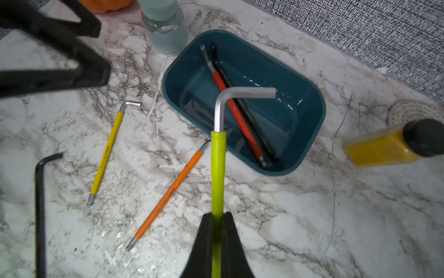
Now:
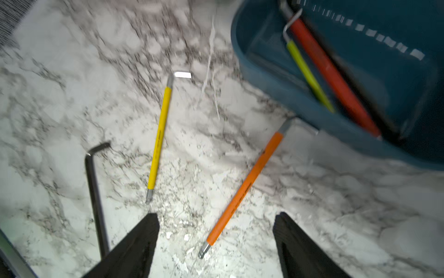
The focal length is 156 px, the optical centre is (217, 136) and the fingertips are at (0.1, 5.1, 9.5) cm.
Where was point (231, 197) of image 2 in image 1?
[159, 200]
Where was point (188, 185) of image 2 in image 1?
[126, 191]
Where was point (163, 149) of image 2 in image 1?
[109, 161]
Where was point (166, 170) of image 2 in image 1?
[109, 179]
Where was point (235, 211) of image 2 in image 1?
[161, 211]
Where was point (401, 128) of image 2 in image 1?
[276, 151]
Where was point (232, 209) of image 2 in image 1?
[157, 209]
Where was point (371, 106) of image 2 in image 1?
[260, 136]
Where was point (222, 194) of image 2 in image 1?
[152, 198]
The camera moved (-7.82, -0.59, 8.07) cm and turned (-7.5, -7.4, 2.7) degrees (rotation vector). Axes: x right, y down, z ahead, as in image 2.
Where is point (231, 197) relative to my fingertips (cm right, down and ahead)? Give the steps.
In image 1: (159, 200)
Lens distortion: small
Without the rotation = (159, 200) rotated by (7.5, 7.4, -2.7) degrees = (185, 177)
Shift in x = 185 - 231 = -46 px
Pixels from centre = 185 - 217 = -32 px
Depth = (focal length · move right - pixels from centre · move ahead) / shift = (156 · (-7.82) - (-32) · 8.07) / (-46) = (-1219.92 - (-258.24)) / (-46) = -961.68 / (-46) = 20.9 cm
Right of the camera ≈ 2.0 cm
Down from the camera ≈ 7.7 cm
Offset = (right, down, depth) - fingertips = (2.0, 7.7, 20.9) - (0.1, 5.1, 9.5) = (1.9, 2.6, 11.4) cm
Is that point where the fingertips would close? no
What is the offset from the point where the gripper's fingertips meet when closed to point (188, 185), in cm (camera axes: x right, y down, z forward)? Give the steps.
In image 1: (126, 191)
Lens distortion: small
Without the rotation = (126, 191) rotated by (7.5, 7.4, -2.7) degrees = (156, 170)
Shift in x = 156 - 188 = -32 px
Pixels from centre = 156 - 217 = -61 px
Depth = (focal length · move right - pixels from centre · move ahead) / shift = (156 · (-7.82) - (-61) · 8.07) / (-32) = (-1219.92 - (-492.27)) / (-32) = -727.65 / (-32) = 22.7 cm
Right of the camera ≈ -4.2 cm
Down from the camera ≈ 6.8 cm
Offset = (right, down, depth) - fingertips = (-4.2, 6.8, 22.7) - (0.1, 5.1, 9.5) = (-4.3, 1.7, 13.2) cm
Is that point where the fingertips would close? no
